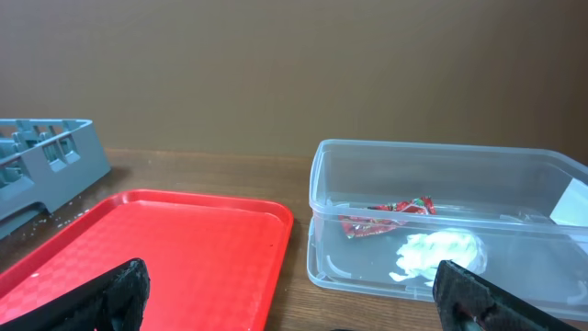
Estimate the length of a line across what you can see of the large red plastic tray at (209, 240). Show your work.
Real size: about 30.6 cm
Edges: (30, 254), (280, 266)
Apparent size = sqrt((280 - 30)^2 + (266 - 254)^2) = 250 px
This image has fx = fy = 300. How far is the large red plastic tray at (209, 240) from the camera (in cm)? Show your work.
Depth = focal length * real size / apparent size = 300 * 30.6 / 250 = 36.7 cm
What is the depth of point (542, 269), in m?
0.277
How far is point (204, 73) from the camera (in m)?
0.587
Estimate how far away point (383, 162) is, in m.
0.436
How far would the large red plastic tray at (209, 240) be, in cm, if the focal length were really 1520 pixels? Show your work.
Depth = focal length * real size / apparent size = 1520 * 30.6 / 250 = 186.0 cm
